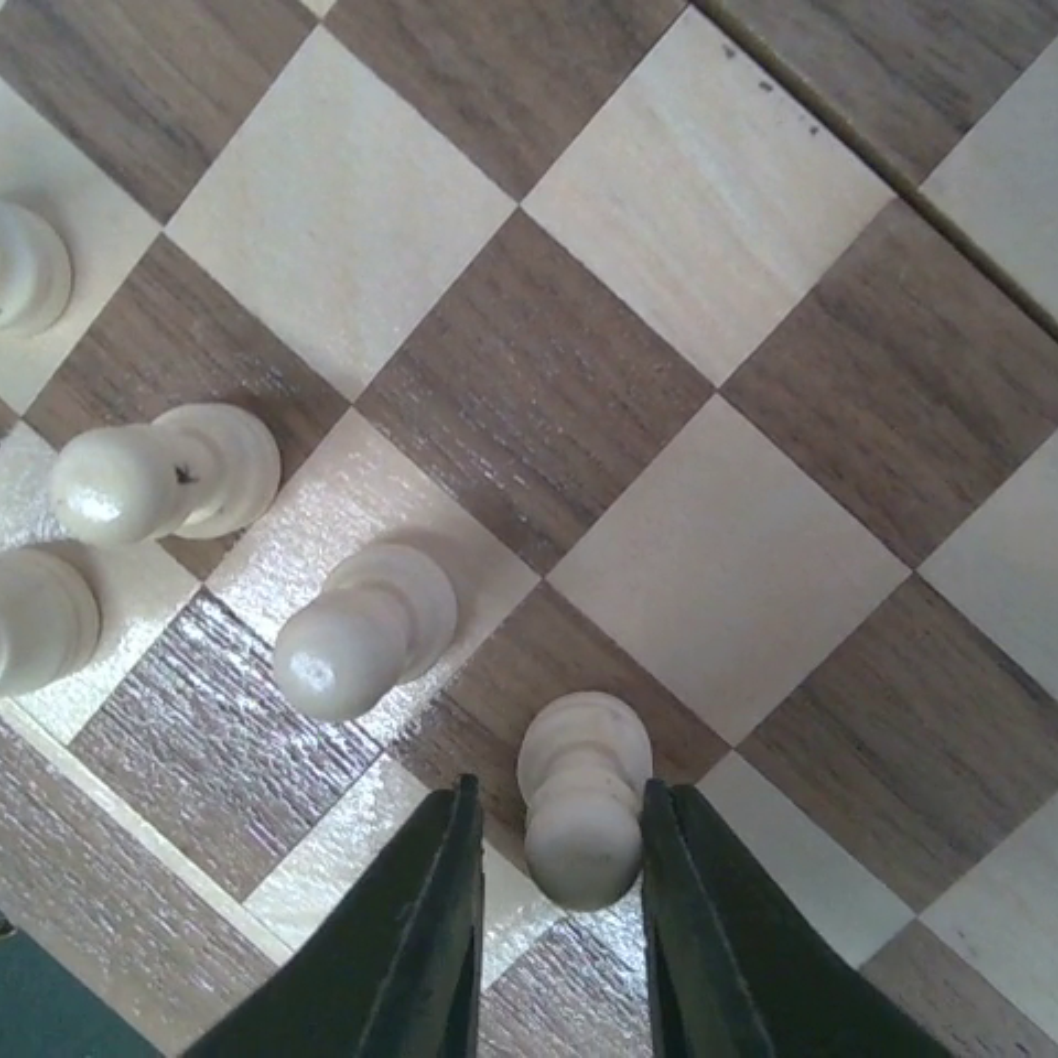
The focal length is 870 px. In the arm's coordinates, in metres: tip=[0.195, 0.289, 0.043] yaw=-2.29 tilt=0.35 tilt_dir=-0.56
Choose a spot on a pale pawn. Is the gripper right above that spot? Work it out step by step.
Pale pawn: pixel (197, 474)
Spot straight below the gripper: (562, 831)
Gap right in the image ≈ -0.036 m
Gap up in the image ≈ 0.041 m
Image right, in the arm's axes = (cos(yaw), sin(yaw)) = (cos(-2.29), sin(-2.29)) = (-0.659, -0.752)
Image up, in the arm's axes = (-sin(yaw), cos(yaw)) = (0.752, -0.659)
Move = gap right × image right + gap up × image up = -0.036 × (-0.659, -0.752) + 0.041 × (0.752, -0.659) = (0.055, 0.000) m
Goal = tip + move = (0.195, 0.289) + (0.055, 0.000) = (0.250, 0.289) m
Length of the move = √(0.055² + 0.000²) = 0.055 m
Lined up (within 0.02 m)? 0.055 ≥ 0.02, so no
